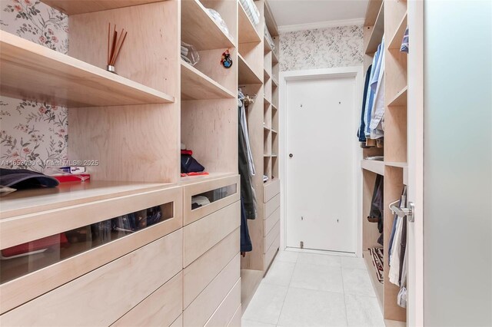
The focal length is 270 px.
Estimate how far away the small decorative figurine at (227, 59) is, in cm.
149.1
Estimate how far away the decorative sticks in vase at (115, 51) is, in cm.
99.5
